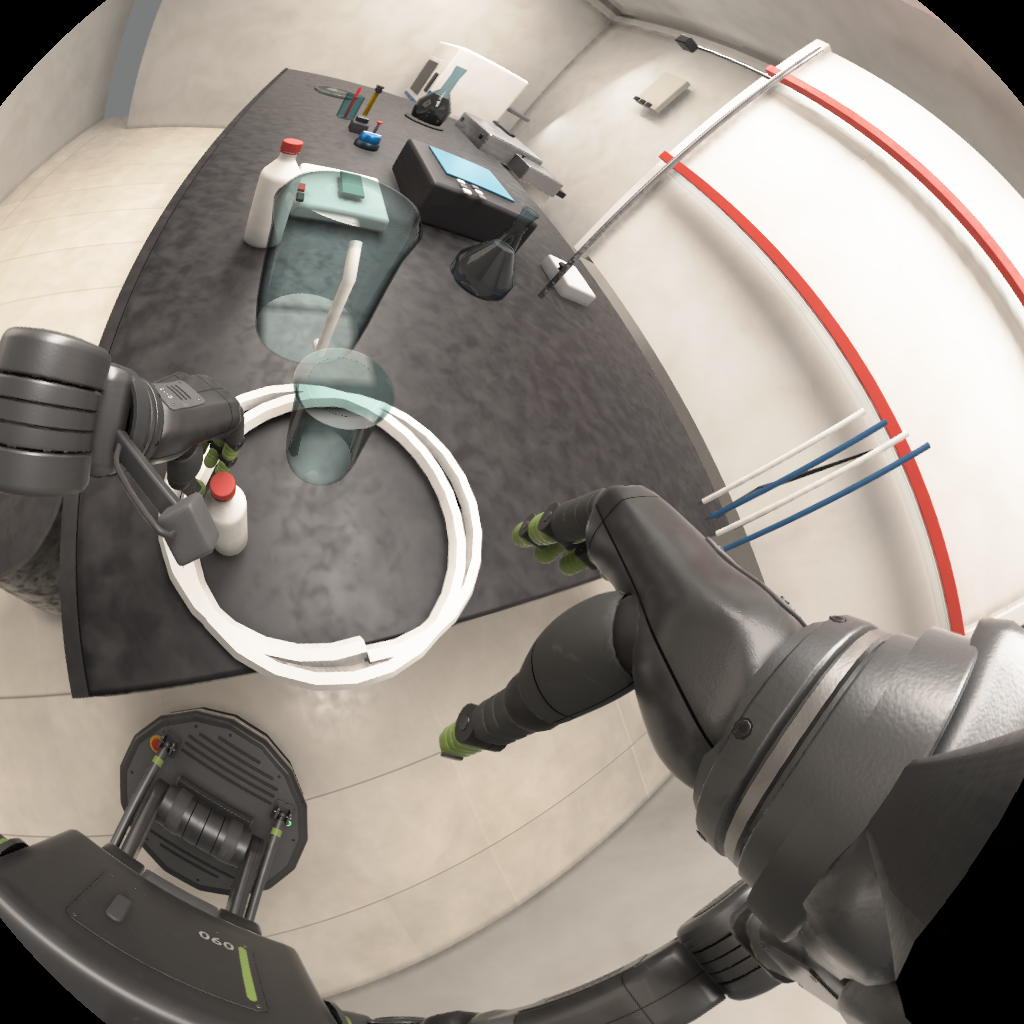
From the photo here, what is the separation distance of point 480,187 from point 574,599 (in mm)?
1740

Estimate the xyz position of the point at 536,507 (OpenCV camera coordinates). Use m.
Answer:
(0.041, -0.008, 0.657)

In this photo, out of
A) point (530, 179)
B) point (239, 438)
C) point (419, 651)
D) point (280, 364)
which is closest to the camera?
point (239, 438)

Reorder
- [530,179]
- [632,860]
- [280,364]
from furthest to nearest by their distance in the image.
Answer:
[530,179] → [632,860] → [280,364]

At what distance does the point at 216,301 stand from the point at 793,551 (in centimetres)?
169.1

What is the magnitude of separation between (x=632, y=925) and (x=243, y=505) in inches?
62.00

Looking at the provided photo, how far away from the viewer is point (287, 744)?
36.55 inches

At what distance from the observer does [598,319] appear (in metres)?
1.223

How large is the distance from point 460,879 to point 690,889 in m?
0.823

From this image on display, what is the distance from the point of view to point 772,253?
93.4cm

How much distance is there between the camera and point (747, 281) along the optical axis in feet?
3.688

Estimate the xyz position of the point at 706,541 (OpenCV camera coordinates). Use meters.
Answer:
(0.056, 0.008, 0.103)

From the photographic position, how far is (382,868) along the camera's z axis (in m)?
0.874

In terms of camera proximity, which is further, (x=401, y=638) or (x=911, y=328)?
(x=911, y=328)

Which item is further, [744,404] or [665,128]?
[665,128]

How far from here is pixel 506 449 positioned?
67.4 cm

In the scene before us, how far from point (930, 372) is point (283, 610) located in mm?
1688

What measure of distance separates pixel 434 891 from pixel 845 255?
265.0 cm

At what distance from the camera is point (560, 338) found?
3.222ft

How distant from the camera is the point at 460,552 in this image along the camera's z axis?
507 mm

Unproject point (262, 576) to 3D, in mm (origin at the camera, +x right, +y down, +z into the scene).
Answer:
(-273, 71, 368)

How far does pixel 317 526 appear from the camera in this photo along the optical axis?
43.0cm
